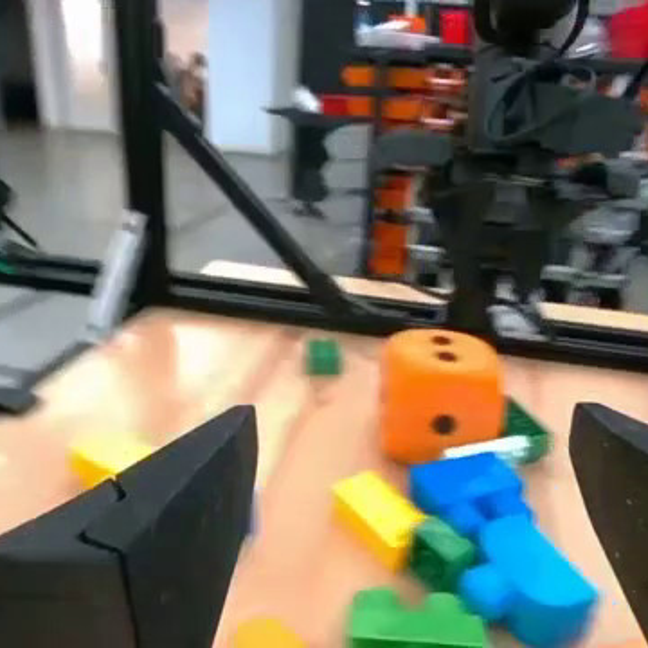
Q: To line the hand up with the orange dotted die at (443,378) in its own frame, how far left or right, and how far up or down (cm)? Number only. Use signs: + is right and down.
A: +4.9, +11.7
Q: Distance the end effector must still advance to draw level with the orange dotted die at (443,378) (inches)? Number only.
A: 10.3
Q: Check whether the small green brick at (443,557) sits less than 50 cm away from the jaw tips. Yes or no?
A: yes
